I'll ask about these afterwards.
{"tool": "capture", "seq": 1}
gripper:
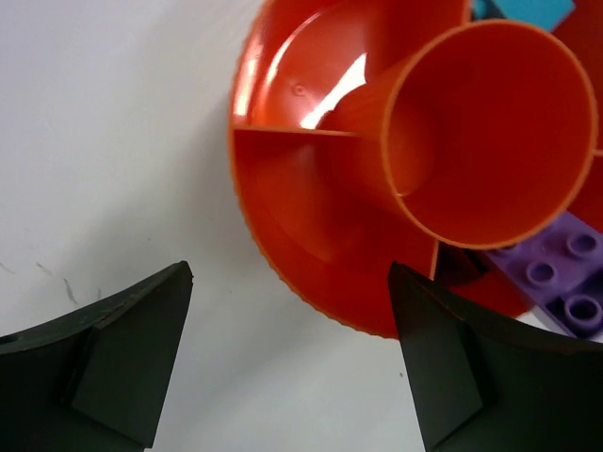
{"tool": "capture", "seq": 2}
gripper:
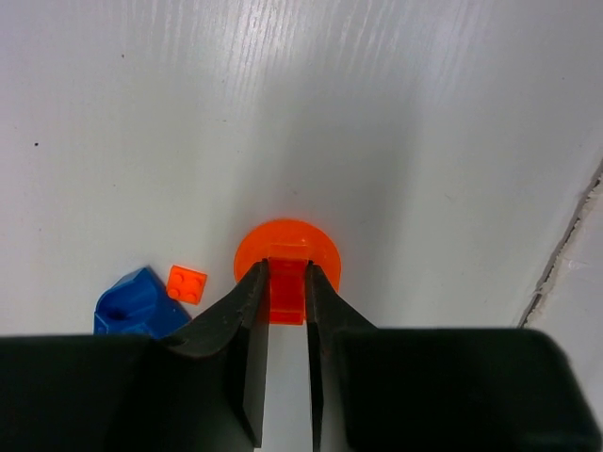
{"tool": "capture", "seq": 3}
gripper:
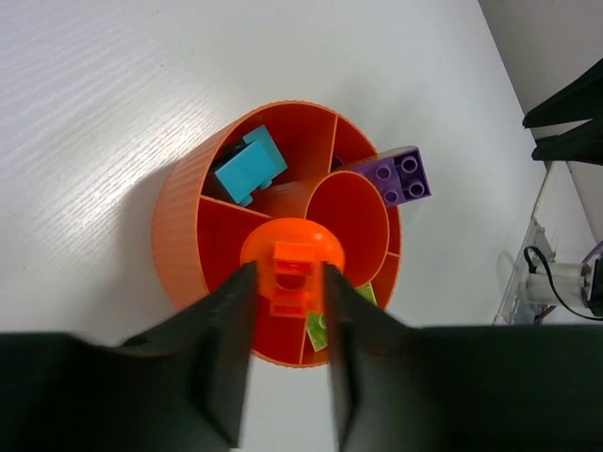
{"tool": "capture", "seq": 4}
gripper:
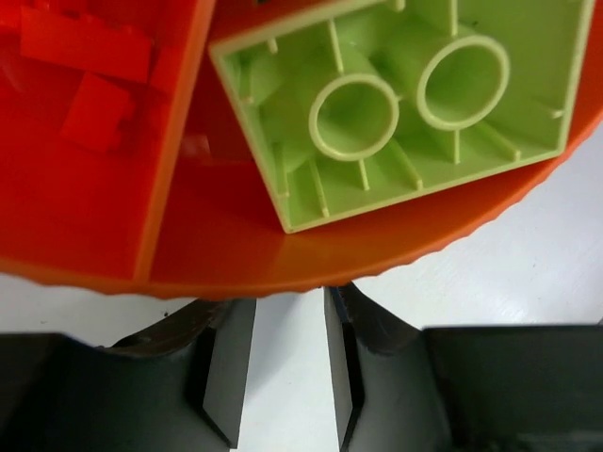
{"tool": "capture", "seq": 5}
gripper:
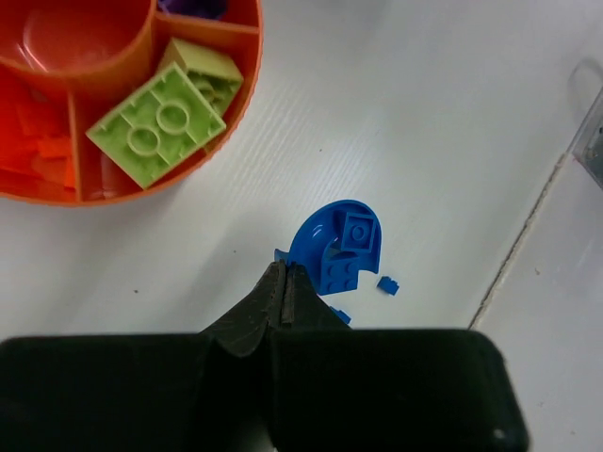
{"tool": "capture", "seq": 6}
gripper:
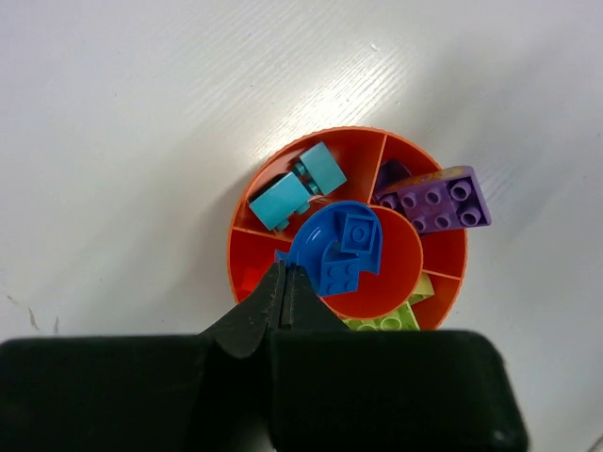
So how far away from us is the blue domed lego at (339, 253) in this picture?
Roughly 15.7 centimeters
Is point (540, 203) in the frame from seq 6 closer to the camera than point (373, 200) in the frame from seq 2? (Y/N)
N
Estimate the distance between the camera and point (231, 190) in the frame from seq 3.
Roughly 18.1 centimeters
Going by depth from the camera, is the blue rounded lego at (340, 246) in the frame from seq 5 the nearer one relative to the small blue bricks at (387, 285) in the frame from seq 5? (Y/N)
Y
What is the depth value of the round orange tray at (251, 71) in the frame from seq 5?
Roughly 16.4 centimeters
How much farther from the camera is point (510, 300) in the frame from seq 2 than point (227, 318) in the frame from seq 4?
7.5 centimeters
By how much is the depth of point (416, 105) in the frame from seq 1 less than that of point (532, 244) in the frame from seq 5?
19.4 centimeters
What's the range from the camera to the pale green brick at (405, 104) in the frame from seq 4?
Roughly 6.0 centimeters
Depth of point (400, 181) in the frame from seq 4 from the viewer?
Roughly 6.3 centimeters
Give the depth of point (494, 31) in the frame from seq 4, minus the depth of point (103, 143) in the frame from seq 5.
-9.4 centimeters
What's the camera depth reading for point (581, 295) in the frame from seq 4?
Roughly 27.4 centimeters
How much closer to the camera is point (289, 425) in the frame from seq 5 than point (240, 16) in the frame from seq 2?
10.1 centimeters
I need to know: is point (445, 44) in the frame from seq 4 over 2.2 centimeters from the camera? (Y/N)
Y
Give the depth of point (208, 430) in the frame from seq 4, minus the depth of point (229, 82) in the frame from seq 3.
-20.0 centimeters
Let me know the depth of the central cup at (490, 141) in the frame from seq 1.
Roughly 15.0 centimeters
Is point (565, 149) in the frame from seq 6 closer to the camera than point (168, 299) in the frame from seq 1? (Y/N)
N
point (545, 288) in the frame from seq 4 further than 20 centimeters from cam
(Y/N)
Y
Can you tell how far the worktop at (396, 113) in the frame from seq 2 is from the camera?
Roughly 14.3 centimeters
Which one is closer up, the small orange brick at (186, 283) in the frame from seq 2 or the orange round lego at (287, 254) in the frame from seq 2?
The orange round lego
